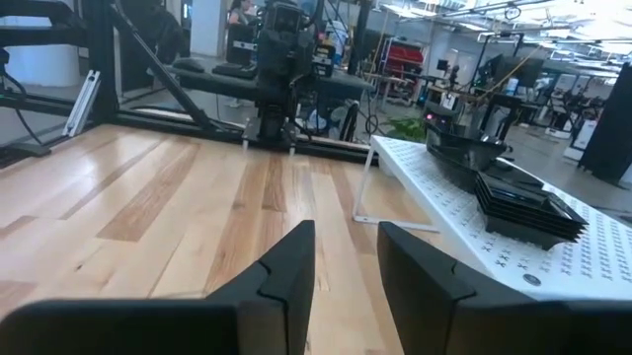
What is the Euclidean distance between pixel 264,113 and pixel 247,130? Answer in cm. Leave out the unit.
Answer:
5.4
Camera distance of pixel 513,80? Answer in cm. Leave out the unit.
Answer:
408.5
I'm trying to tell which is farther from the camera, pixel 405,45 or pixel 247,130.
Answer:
pixel 405,45
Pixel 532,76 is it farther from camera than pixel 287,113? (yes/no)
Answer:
Yes
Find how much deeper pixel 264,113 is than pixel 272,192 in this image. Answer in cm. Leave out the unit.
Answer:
18.0
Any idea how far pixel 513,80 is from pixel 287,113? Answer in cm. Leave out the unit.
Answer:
437.3
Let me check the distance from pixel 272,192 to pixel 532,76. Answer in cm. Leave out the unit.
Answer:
472.0
